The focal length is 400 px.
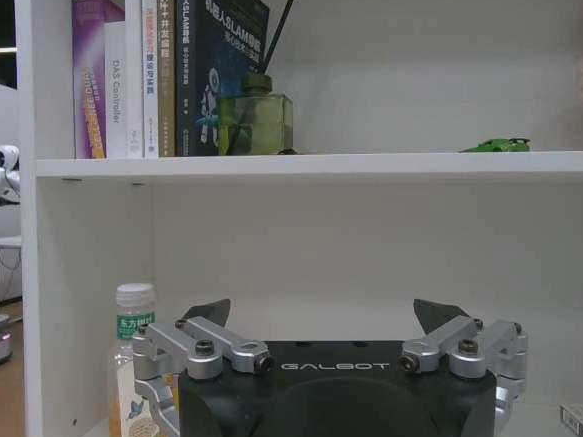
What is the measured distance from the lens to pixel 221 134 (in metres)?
0.505

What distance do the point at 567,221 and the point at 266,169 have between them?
1.496 ft

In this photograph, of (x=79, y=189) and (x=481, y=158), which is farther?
(x=79, y=189)

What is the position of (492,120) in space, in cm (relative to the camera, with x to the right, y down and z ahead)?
(29.0, -14.2, 56.1)

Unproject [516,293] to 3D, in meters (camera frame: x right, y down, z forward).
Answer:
(0.330, 0.110, 0.570)

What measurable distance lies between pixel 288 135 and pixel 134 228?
0.287 meters

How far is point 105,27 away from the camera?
47.0 cm

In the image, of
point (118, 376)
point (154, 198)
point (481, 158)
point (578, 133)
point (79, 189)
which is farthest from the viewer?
point (154, 198)

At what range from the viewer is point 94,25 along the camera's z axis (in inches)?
18.58

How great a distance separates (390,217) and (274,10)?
36.6 cm

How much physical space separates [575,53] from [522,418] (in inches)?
20.14

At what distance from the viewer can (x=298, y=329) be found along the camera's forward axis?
2.057ft

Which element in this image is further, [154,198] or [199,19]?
[154,198]

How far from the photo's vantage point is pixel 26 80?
425 mm

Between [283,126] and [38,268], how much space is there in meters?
0.318

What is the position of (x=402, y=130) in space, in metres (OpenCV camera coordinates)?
(0.165, -0.131, 0.584)

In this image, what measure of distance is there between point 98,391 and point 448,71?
0.661 m

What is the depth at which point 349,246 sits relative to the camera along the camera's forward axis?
0.607 m

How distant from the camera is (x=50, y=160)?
425 mm

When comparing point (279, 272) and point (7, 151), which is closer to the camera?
point (279, 272)

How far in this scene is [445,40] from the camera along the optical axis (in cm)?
56.7

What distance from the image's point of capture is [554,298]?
1.842 feet

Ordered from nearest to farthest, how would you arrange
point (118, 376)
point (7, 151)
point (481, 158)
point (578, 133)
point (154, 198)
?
point (481, 158) < point (118, 376) < point (578, 133) < point (154, 198) < point (7, 151)
